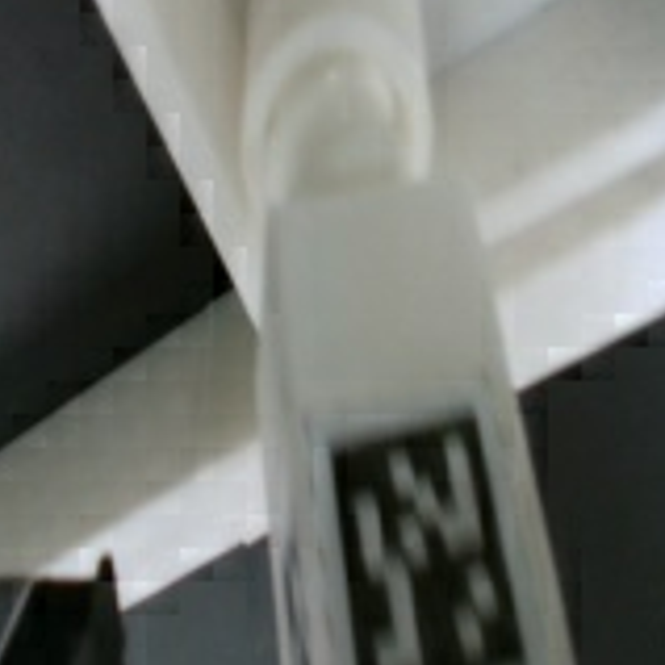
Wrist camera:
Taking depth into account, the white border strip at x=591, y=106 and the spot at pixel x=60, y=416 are fifteen centimetres apart.
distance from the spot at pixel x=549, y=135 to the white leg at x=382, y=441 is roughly six centimetres
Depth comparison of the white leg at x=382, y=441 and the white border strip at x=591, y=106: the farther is the white border strip.
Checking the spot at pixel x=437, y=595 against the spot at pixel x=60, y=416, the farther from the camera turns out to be the spot at pixel x=60, y=416.
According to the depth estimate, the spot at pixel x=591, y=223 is thirteen centimetres from the camera.
